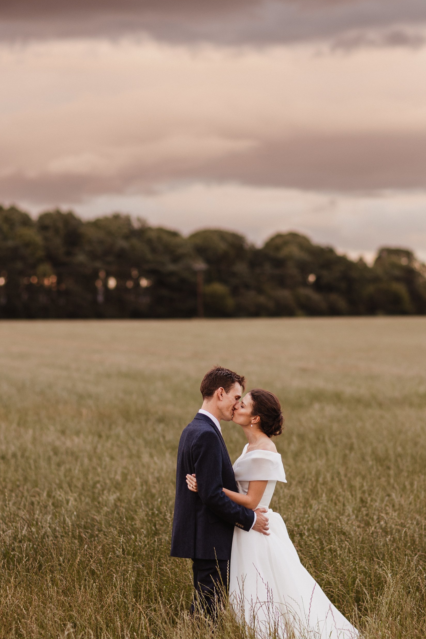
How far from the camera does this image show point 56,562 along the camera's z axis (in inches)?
194

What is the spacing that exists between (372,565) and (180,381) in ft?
49.2

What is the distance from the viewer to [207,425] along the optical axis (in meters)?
3.73

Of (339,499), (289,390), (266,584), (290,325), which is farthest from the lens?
(290,325)

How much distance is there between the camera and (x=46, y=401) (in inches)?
604

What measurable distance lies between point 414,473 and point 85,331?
53.3 meters

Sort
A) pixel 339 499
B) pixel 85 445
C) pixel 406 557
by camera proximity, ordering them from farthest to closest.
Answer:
pixel 85 445 → pixel 339 499 → pixel 406 557

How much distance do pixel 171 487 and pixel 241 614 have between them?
138 inches

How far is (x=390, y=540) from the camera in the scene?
5319 mm

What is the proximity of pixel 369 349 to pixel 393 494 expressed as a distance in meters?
31.8

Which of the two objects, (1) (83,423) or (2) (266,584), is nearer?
(2) (266,584)

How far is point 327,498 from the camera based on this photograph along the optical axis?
6.53 metres

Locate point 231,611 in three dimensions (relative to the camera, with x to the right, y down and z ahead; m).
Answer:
(0.11, 1.69, 3.63)

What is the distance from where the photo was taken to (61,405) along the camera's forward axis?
14.4 meters

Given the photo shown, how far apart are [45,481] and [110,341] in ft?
128

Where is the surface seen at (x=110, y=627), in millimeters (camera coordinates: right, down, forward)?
(-609, 1838, 3769)

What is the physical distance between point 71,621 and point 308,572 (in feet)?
5.51

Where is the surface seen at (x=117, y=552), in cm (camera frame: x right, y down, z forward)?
(-77, 188, 511)

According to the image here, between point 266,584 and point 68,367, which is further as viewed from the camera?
point 68,367

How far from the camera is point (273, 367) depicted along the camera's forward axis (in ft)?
81.9

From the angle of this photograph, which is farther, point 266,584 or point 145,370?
point 145,370

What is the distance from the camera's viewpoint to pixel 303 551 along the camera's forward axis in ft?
16.8

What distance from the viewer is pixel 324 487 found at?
6879 mm
